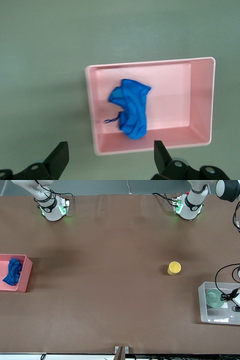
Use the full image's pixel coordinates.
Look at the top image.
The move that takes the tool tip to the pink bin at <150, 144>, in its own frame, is 99mm to the right, 127mm down and 246mm forward.
